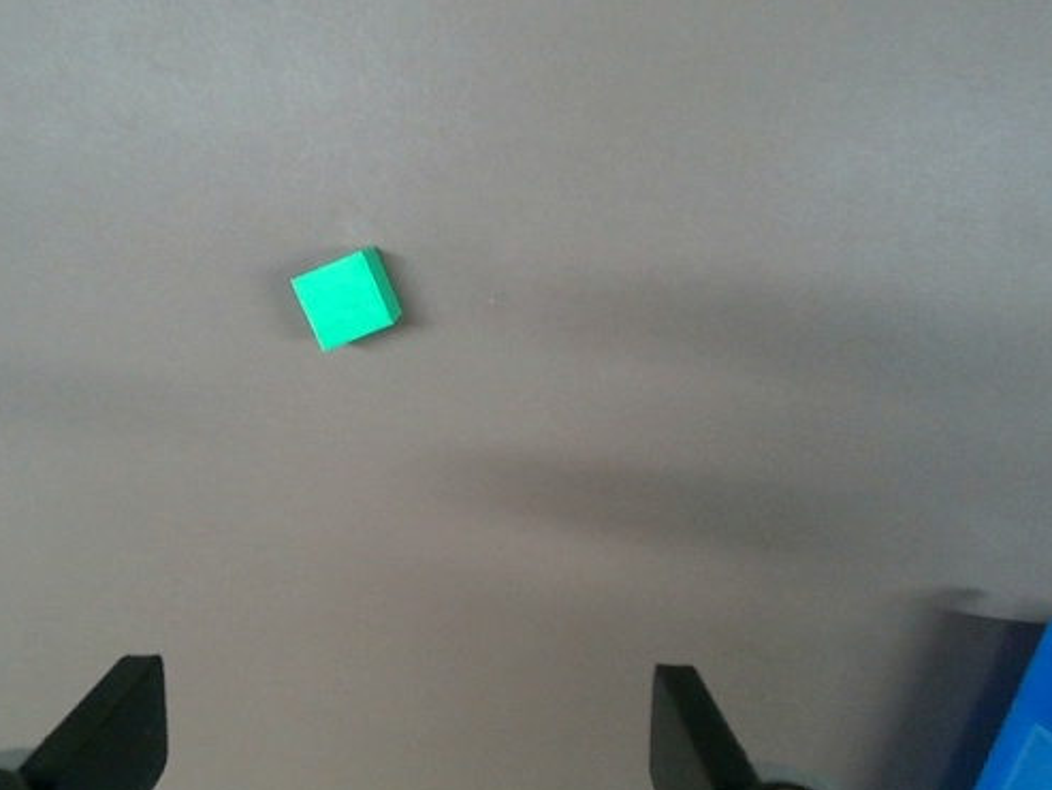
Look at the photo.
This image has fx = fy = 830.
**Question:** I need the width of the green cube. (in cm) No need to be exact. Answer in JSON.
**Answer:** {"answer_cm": 4}

